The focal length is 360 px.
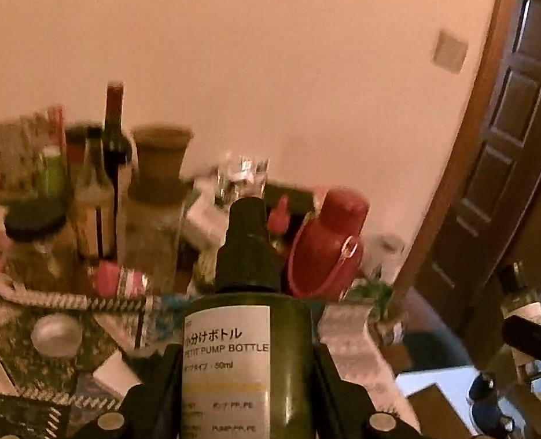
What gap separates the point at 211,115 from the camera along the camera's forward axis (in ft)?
2.228

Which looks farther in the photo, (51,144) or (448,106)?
(448,106)

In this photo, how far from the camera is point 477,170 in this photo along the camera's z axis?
151.4cm

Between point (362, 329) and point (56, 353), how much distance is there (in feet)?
1.443

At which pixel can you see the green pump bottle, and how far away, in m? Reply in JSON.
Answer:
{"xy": [247, 373], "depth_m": 0.087}

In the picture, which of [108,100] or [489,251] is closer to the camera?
[108,100]

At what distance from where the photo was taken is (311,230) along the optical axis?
501 mm

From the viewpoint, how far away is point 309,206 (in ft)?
1.783

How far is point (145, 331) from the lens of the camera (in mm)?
435

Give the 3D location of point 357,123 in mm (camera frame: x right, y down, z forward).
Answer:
(190, -211, 742)

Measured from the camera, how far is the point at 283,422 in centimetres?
8.2

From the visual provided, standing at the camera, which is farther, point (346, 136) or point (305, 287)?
point (346, 136)

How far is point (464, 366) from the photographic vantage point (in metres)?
1.413

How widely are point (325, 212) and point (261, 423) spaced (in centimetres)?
41.7

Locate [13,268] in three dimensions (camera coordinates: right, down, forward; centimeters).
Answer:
(-33.8, 5.4, 37.9)

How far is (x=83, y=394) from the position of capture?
0.330 meters

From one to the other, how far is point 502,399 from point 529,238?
2.396 feet

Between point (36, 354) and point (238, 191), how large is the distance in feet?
1.580
